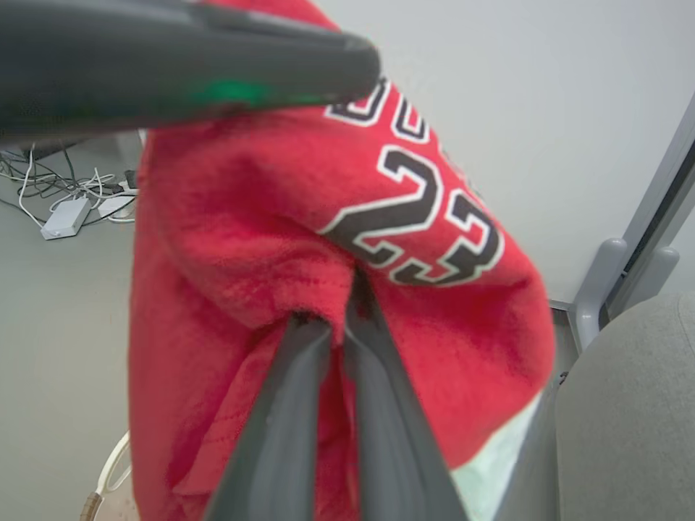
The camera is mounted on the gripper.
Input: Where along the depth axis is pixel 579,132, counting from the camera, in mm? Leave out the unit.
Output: 537
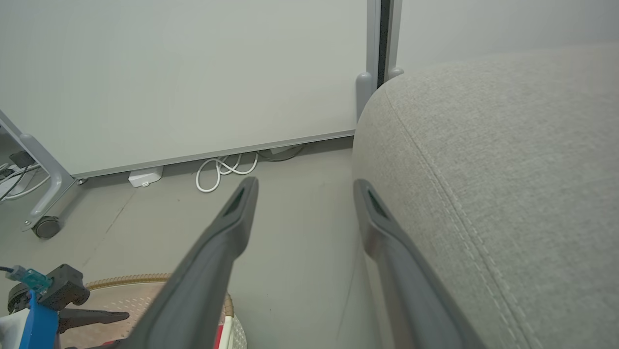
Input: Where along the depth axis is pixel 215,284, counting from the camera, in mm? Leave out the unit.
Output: 68
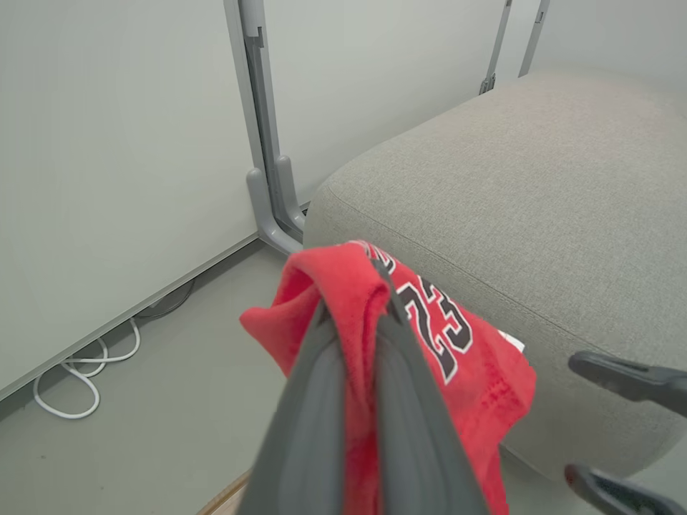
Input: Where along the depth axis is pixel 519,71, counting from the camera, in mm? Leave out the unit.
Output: 1276
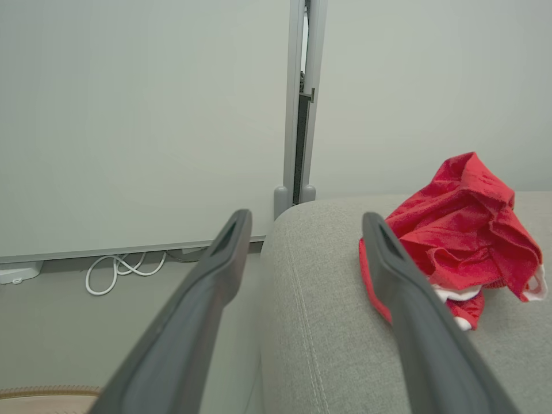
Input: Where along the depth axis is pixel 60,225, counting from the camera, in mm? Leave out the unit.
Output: 746
